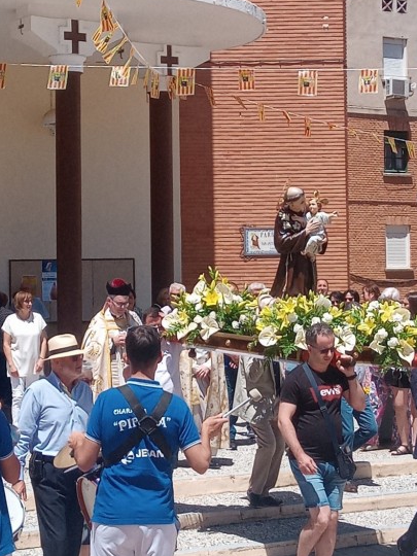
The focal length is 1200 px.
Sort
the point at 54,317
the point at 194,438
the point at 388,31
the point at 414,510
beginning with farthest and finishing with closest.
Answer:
1. the point at 388,31
2. the point at 54,317
3. the point at 414,510
4. the point at 194,438

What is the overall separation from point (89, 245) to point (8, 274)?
4.01 ft

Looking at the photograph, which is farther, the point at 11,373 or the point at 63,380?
the point at 11,373

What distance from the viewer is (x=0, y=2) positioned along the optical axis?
1279cm

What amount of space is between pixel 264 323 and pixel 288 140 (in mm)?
10560

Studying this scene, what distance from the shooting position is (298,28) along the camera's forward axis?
19.1 metres

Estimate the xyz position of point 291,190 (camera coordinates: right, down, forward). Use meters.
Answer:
(0.79, -0.82, 11.40)

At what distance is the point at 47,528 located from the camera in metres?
7.08

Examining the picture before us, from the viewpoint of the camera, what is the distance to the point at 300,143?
19.2m

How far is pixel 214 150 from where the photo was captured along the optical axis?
1872 cm

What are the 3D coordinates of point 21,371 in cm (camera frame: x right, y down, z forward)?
(-201, 100, 1291)

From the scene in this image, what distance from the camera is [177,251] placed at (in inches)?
703

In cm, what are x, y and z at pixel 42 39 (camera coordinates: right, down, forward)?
(-184, -264, 1322)

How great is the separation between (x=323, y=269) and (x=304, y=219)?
773 cm

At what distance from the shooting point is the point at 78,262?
1382cm

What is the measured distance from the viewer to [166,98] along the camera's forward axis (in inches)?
621

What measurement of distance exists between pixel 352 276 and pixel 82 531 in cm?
2745

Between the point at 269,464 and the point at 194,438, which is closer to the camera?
the point at 194,438

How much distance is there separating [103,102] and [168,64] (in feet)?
6.72

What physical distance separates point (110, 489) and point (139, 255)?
37.8 feet

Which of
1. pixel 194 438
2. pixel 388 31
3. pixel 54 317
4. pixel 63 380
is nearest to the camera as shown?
pixel 194 438

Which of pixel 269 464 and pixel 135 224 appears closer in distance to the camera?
pixel 269 464

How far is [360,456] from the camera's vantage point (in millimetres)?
12846
